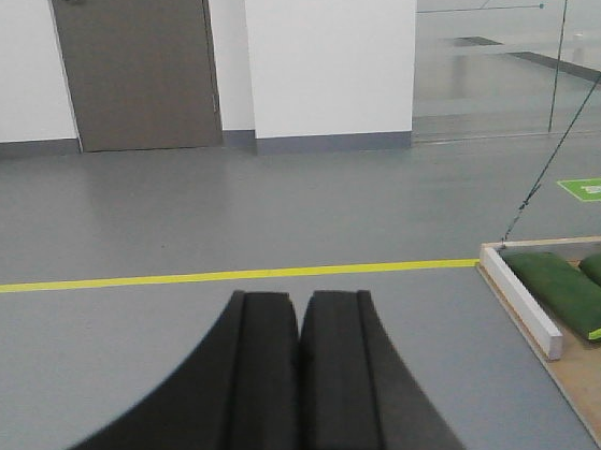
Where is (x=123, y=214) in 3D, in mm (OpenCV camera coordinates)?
(-832, -52, 2499)

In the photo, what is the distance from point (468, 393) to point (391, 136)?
6.816ft

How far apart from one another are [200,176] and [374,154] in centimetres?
102.8

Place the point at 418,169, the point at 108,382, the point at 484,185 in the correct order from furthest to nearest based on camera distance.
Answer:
the point at 418,169, the point at 484,185, the point at 108,382

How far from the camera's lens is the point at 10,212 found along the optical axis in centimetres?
259.6

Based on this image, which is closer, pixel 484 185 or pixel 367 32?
pixel 484 185

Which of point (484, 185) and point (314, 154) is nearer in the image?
point (484, 185)

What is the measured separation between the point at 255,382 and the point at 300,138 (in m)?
3.141

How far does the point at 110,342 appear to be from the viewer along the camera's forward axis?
1.622 meters

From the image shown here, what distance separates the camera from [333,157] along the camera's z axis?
3126mm

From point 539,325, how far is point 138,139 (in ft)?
8.902

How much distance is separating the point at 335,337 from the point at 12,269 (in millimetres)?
2260

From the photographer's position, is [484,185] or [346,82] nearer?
[484,185]

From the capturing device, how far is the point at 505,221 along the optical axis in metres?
2.232

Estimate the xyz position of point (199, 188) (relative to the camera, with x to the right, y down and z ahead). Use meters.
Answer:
(-0.528, -0.191, 2.763)

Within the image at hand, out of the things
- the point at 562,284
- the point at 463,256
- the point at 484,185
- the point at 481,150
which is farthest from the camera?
the point at 481,150

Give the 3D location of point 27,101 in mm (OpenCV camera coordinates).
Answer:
(-1694, -769, 3282)

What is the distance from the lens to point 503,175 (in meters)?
2.714

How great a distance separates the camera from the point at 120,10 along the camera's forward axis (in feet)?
10.090

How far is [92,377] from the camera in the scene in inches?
58.57

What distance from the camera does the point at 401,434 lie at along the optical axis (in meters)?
0.084

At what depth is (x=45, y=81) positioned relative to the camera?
3235 mm

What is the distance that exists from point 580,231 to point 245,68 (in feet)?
6.811
